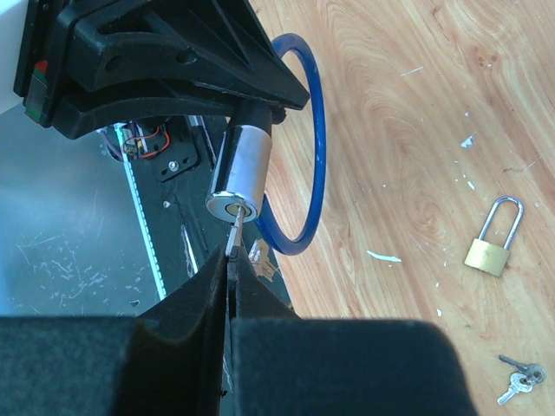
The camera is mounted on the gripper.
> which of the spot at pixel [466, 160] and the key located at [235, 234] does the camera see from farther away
the spot at pixel [466, 160]
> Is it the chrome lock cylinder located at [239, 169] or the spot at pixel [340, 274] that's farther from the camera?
I'd go with the spot at pixel [340, 274].
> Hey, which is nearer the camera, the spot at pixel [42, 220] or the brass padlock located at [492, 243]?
Closer: the brass padlock located at [492, 243]
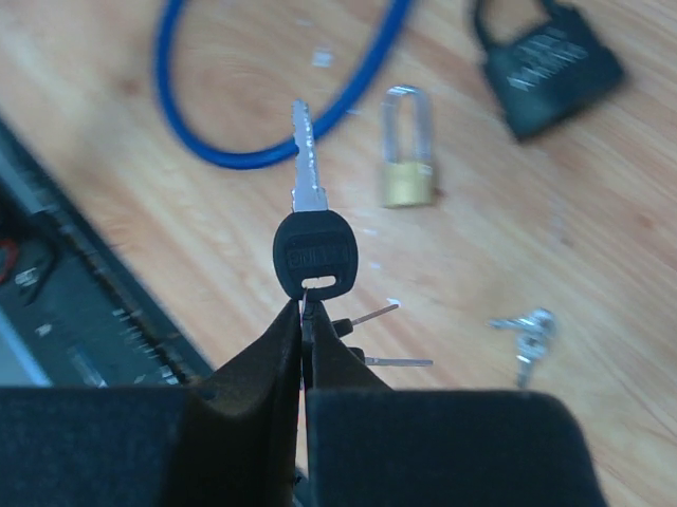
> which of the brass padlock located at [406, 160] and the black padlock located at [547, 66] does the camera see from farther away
the brass padlock
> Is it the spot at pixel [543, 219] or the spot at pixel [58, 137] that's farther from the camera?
I'd go with the spot at pixel [58, 137].
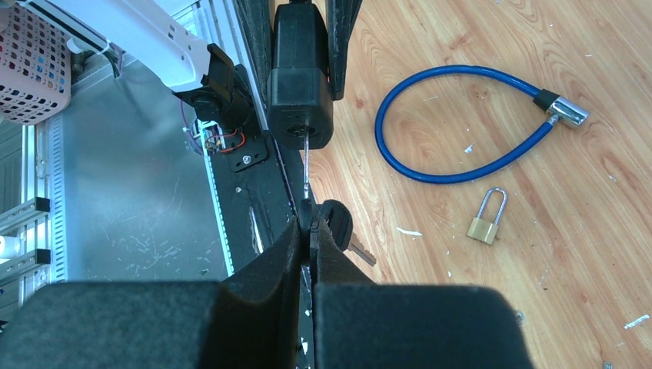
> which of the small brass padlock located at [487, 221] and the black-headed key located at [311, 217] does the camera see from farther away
the small brass padlock
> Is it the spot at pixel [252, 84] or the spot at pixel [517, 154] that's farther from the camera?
I'd go with the spot at pixel [252, 84].
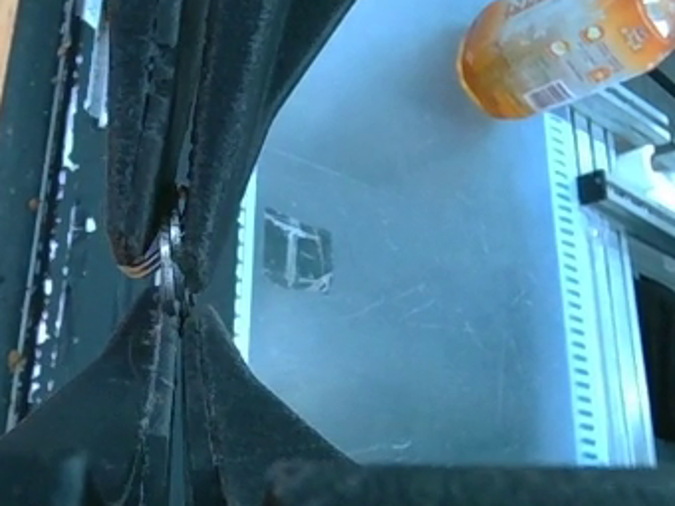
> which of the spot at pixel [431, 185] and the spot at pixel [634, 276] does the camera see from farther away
the spot at pixel [634, 276]
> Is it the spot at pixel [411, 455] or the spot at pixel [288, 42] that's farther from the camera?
I'd go with the spot at pixel [411, 455].
